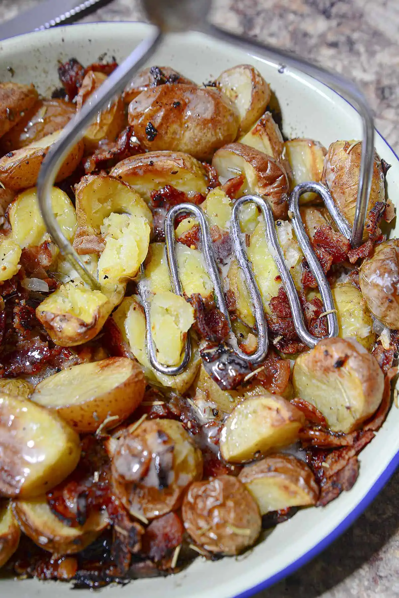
Question: Measure the halved baby potato seen at (94,393) for me, longest side.
Answer: 0.04 metres

Question: How far is the halved baby potato seen at (94,393) from me, looking through this camera?
a. 0.10 metres
b. 0.44 metres
c. 0.27 metres
d. 0.17 metres
Answer: c

